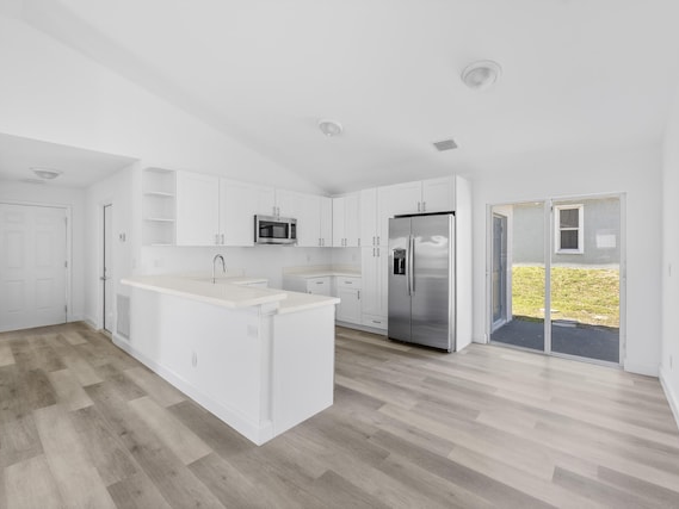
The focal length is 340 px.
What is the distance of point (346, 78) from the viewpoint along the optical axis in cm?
322

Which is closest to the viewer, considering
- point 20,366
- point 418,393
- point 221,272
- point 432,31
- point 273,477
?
point 273,477

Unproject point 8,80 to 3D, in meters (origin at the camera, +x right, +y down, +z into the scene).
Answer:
(-3.13, -1.66, 3.33)

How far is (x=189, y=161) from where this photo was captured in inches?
182

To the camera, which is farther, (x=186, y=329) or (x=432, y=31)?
(x=186, y=329)

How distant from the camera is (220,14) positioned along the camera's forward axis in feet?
9.20

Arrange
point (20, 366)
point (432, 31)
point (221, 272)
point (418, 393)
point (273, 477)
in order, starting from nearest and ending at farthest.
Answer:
point (273, 477) < point (432, 31) < point (418, 393) < point (20, 366) < point (221, 272)

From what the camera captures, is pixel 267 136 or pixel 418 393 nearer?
pixel 418 393

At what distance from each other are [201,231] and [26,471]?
285 centimetres

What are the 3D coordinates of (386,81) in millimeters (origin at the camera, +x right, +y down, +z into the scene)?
(443, -1628, 3151)

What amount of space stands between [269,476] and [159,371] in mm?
2103

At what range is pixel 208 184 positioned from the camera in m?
4.51

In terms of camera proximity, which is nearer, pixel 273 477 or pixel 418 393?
pixel 273 477

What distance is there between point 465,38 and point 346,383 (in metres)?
3.10

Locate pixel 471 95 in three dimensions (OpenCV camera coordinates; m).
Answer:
(1.23, -1.46, 3.06)

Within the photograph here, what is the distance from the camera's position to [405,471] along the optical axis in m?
1.98

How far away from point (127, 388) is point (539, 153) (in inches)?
195

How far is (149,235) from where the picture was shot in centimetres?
442

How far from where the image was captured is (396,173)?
201 inches

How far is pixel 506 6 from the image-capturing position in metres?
2.16

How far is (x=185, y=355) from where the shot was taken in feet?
10.2

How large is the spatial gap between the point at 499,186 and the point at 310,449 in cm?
379

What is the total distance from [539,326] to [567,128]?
248 cm
